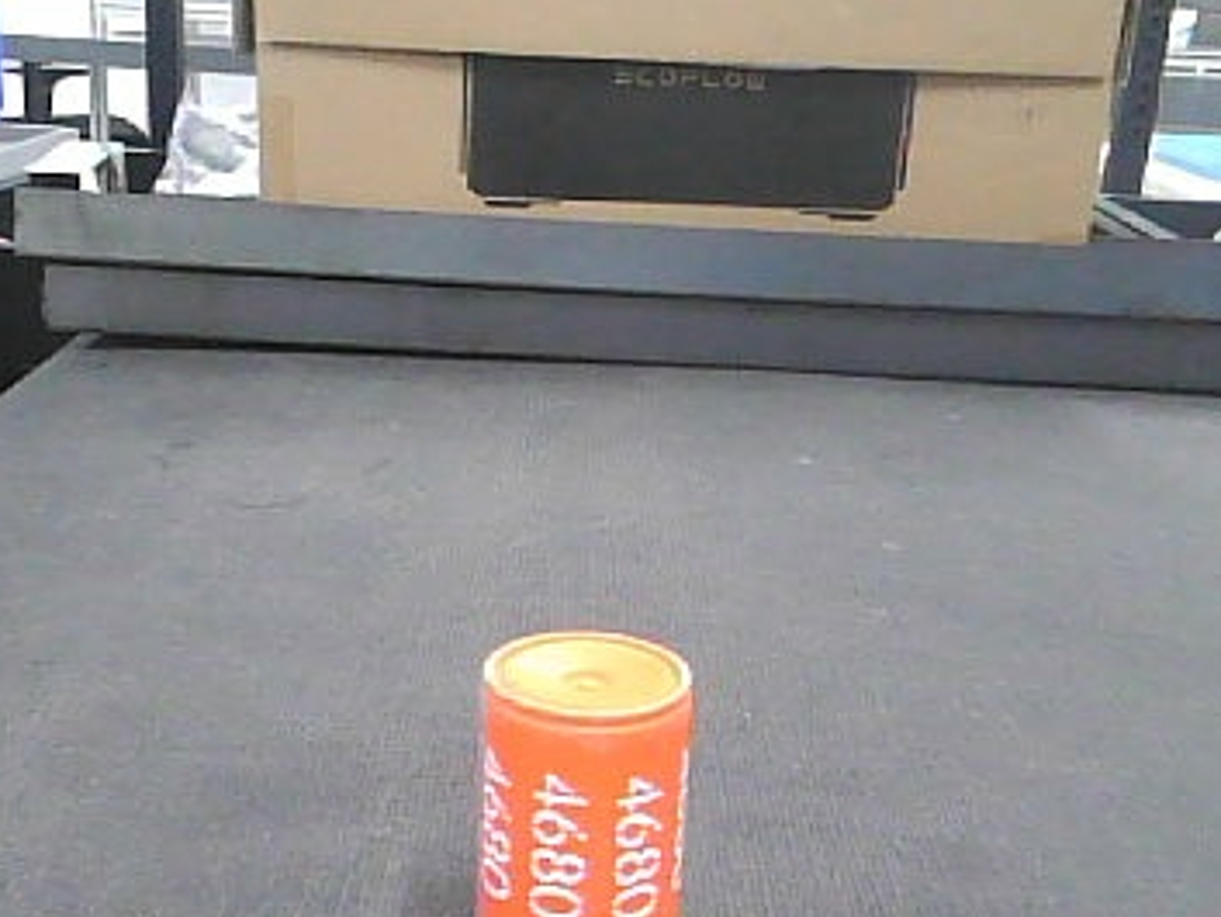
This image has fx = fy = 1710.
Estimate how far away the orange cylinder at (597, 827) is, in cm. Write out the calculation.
Physical size ≈ 4.3 cm
Opposite edges: (481, 825), (682, 830)
Size in pixels = √((682 - 481)² + (830 - 825)²) = 201 px
Depth = focal length × physical size / size in pixels = 1710 × 4.3 / 201 = 36.6 cm
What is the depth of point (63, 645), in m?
0.566
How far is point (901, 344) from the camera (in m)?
0.927
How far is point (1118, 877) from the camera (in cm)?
45.1
